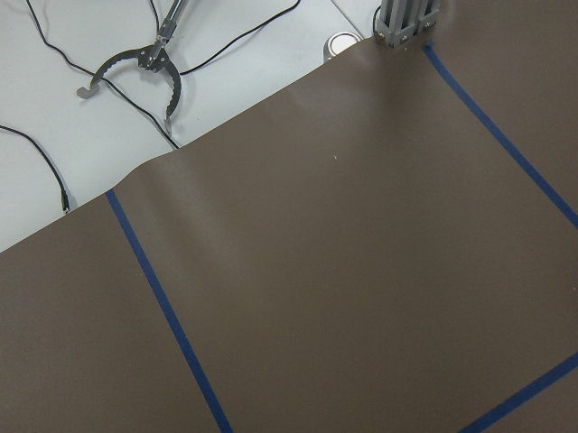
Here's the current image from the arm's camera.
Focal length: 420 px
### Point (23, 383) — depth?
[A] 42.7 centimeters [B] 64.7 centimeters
[A] 42.7 centimeters

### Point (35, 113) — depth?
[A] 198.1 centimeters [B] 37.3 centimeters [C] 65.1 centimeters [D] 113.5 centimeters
[C] 65.1 centimeters

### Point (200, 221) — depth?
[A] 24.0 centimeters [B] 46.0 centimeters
[B] 46.0 centimeters

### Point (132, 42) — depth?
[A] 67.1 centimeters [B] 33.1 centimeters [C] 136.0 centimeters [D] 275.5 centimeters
[A] 67.1 centimeters

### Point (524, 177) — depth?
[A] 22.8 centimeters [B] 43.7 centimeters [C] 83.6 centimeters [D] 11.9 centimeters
[B] 43.7 centimeters

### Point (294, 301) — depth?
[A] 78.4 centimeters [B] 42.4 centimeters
[B] 42.4 centimeters

